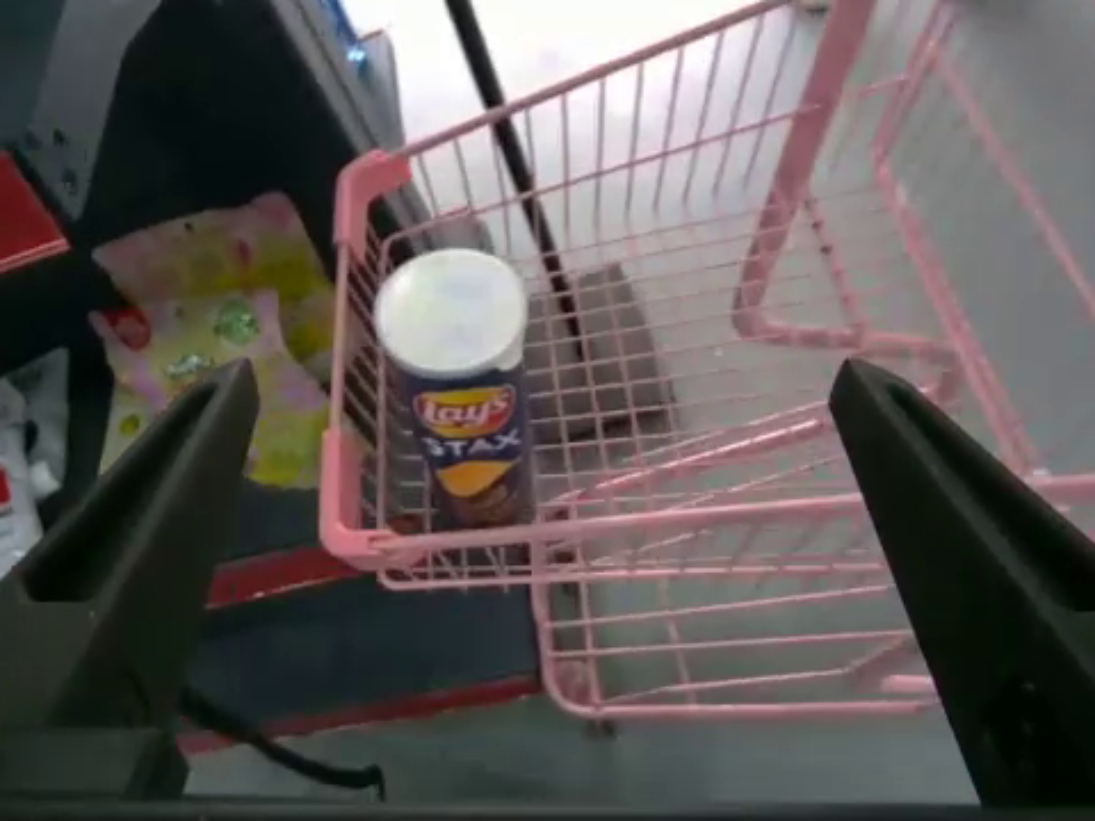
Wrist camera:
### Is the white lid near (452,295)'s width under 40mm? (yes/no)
no

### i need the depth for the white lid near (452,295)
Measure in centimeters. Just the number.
34

